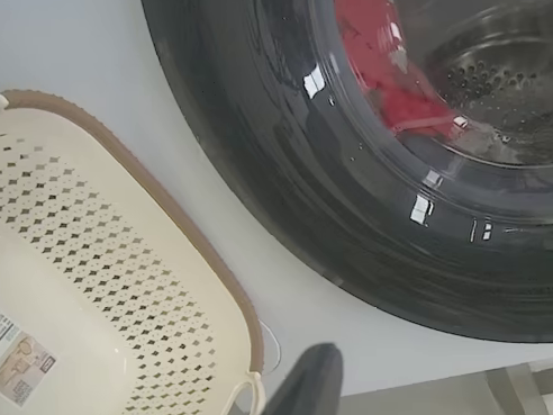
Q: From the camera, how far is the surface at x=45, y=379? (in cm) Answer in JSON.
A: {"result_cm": 52.4}
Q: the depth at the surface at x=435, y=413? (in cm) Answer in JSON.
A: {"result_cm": 114.9}
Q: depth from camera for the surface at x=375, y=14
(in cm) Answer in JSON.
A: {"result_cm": 43.4}
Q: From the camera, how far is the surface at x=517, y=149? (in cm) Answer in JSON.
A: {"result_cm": 43.1}
